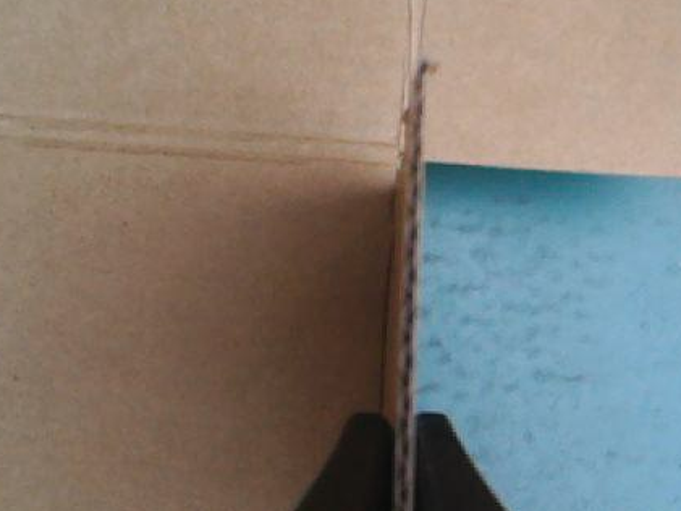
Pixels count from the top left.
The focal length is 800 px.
As the crow flies, the surface at column 207, row 426 to the surface at column 83, row 15 is 0.105 m.
The distance between the lens and the surface at column 502, row 131 is 0.207 m.
Seen from the camera, the surface at column 613, row 311 lies at a depth of 0.229 m.
